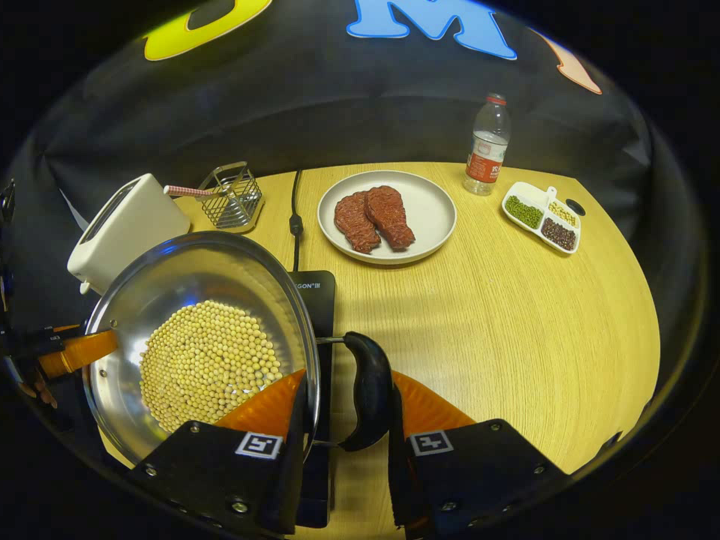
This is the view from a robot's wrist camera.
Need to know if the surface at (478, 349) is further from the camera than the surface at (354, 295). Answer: No.
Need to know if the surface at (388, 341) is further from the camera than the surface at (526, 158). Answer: No.
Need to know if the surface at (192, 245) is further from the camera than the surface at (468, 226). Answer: No.
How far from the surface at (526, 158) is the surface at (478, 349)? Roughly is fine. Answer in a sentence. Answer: The distance from the surface at (478, 349) to the surface at (526, 158) is 53 cm.
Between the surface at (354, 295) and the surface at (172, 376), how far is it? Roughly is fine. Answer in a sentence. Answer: The surface at (354, 295) lies at a distance from the surface at (172, 376) of about 24 cm.
